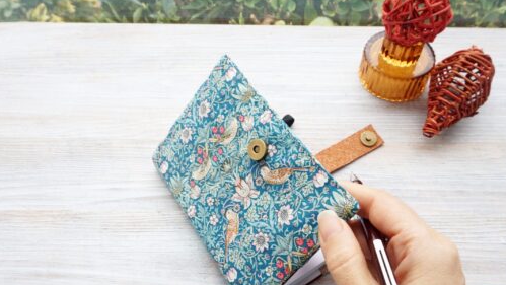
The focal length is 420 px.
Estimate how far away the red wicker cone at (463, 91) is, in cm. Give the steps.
Edges: (481, 49), (423, 135)
Actual size ≈ 9.6 cm
Size in the image = √((481 − 423)² + (135 − 49)²) = 104 px
Distance from the camera = focal length × actual size ÷ size in the image = 420 × 9.6 ÷ 104 = 38.8 cm
